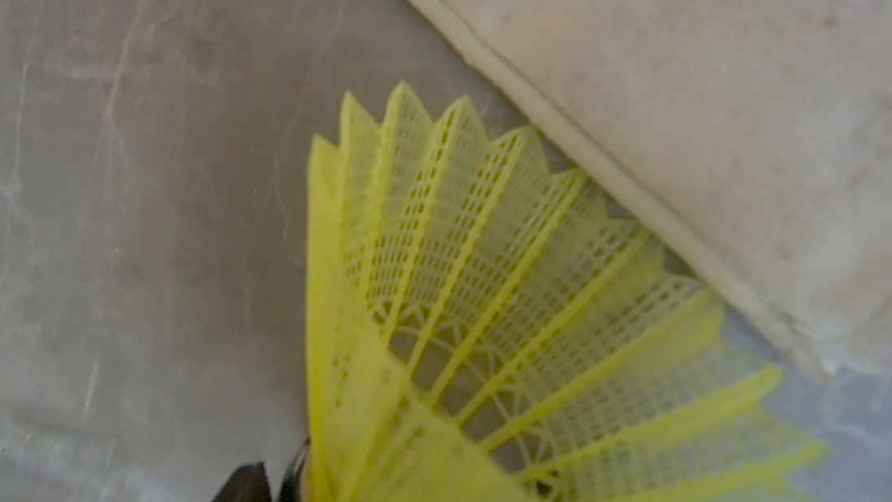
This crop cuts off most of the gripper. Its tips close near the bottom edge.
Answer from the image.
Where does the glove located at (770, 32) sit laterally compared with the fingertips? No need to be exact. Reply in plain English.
That's 53 mm to the right.

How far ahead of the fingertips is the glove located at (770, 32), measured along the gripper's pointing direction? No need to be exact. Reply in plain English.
Looks like 16 mm.

